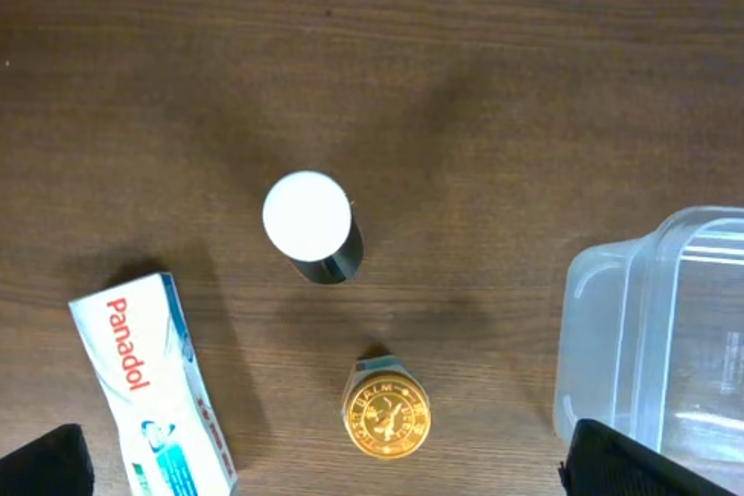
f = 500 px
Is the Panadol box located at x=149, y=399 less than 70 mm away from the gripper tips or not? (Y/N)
N
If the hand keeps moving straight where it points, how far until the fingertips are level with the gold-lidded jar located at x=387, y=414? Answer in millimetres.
roughly 103 mm
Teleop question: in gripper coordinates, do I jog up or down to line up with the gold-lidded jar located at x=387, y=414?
down
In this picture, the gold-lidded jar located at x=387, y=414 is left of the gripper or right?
right
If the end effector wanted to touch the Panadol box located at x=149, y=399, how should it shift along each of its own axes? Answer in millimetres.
91 mm left, then 92 mm down, then 123 mm forward
